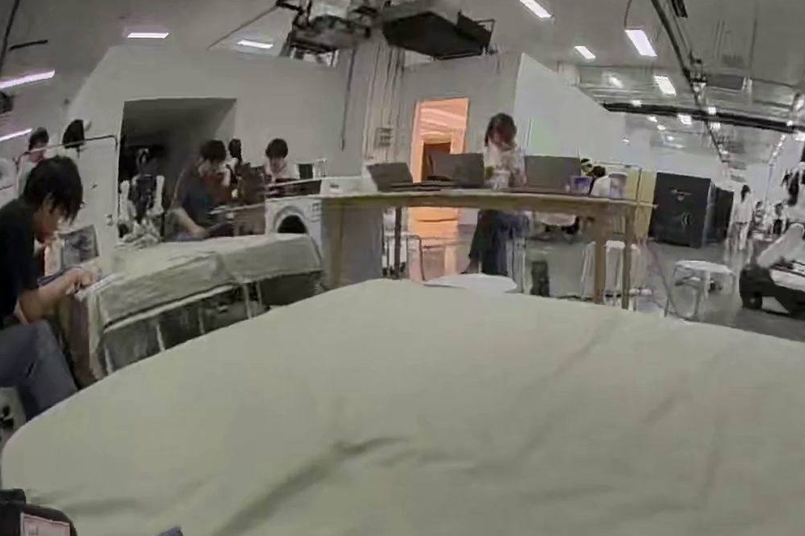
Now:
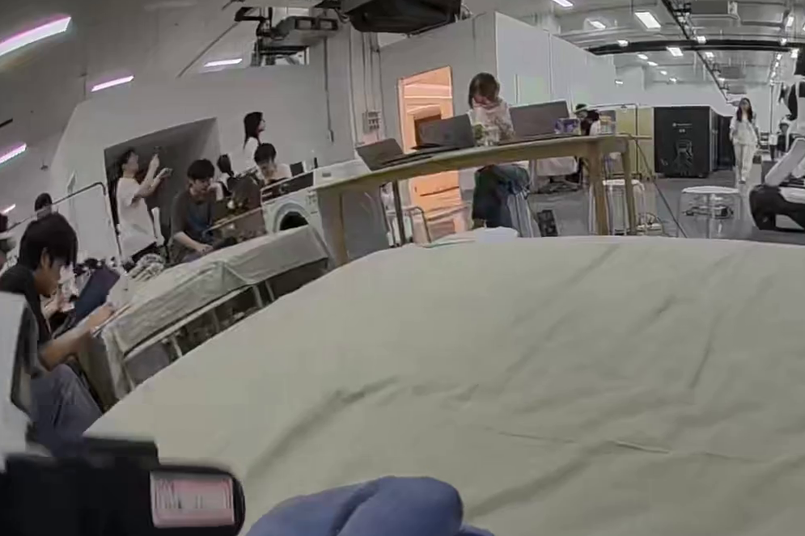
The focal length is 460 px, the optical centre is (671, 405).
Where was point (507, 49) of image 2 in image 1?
[526, 91]
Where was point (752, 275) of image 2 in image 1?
[754, 372]
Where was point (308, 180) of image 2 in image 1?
[315, 187]
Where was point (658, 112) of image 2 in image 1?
[660, 178]
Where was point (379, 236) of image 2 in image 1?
[373, 257]
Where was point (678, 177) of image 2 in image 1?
[670, 244]
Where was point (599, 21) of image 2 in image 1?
[617, 78]
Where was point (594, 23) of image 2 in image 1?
[612, 79]
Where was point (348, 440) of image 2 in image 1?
[350, 500]
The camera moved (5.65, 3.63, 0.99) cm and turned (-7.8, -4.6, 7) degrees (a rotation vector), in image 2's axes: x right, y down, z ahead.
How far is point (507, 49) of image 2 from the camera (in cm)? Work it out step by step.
Same point in image 1: (526, 91)
Lens distortion: too large to triangulate
Depth by eye ≈ 521.0 cm
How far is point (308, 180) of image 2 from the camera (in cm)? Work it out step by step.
Same point in image 1: (315, 187)
Lens distortion: too large to triangulate
Depth by eye ≈ 181.6 cm
